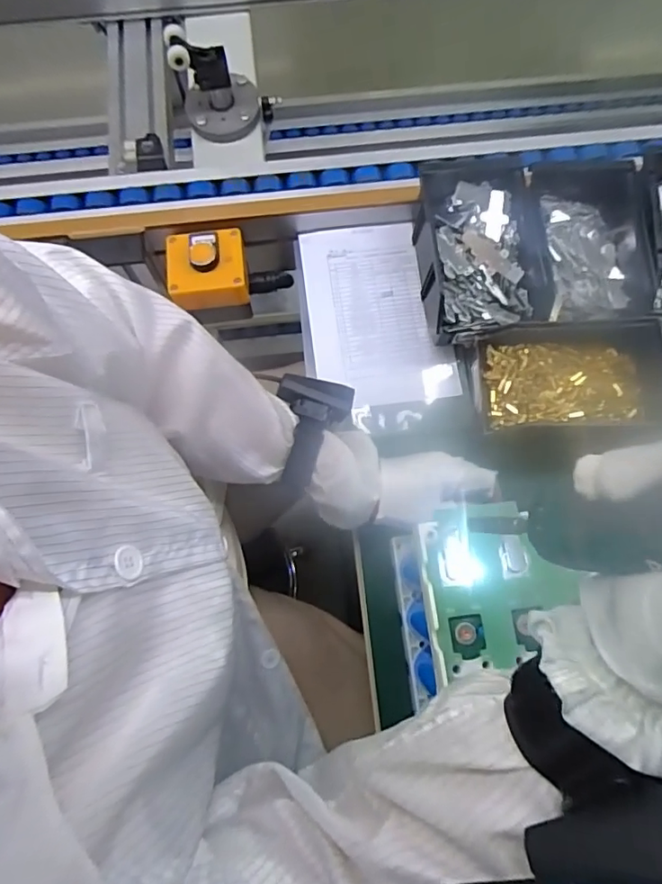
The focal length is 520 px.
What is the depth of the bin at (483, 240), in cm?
53.8
